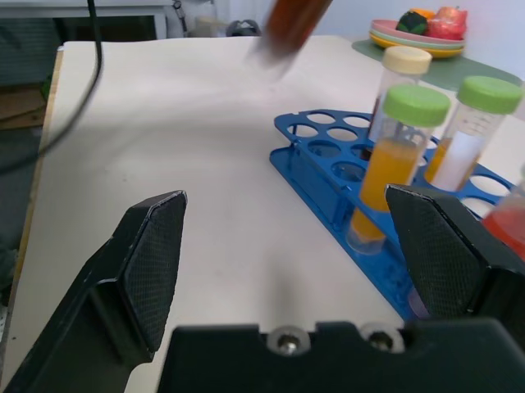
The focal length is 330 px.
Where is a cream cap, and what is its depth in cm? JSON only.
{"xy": [408, 60], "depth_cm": 23.7}
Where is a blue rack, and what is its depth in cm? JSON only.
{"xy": [323, 167], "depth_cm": 24.2}
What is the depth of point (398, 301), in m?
0.201
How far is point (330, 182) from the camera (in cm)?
23.4
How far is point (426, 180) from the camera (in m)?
0.242
